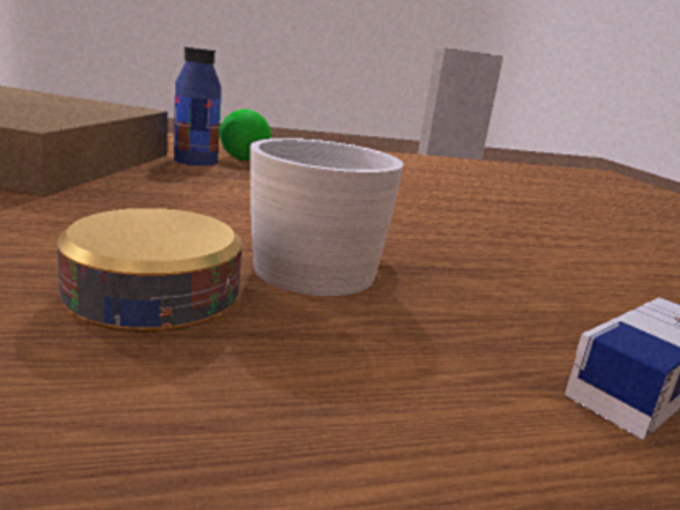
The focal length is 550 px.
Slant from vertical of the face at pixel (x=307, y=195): 4 degrees
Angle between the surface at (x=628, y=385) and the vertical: 0 degrees
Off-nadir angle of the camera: 70 degrees
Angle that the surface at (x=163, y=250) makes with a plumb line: 90 degrees
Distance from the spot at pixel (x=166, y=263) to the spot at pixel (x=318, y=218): 8 cm
